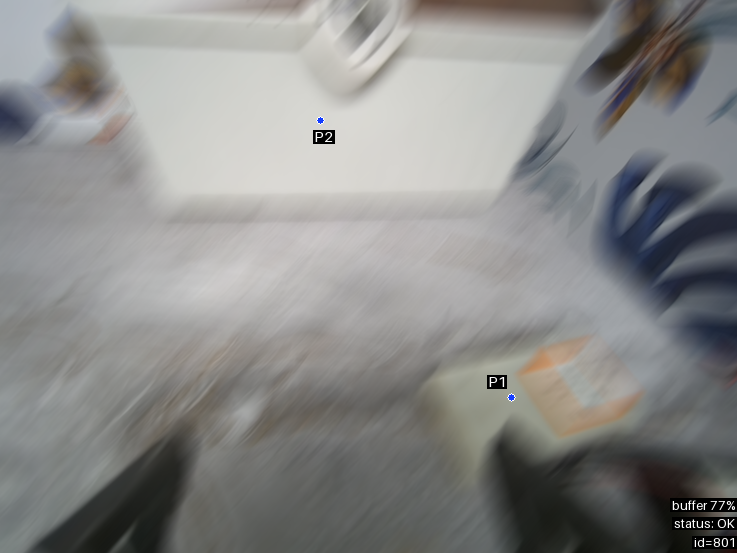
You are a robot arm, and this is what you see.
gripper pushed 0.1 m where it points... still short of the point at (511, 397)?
no
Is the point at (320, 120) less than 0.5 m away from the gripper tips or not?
yes
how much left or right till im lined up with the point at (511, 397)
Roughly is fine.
right 0.09 m
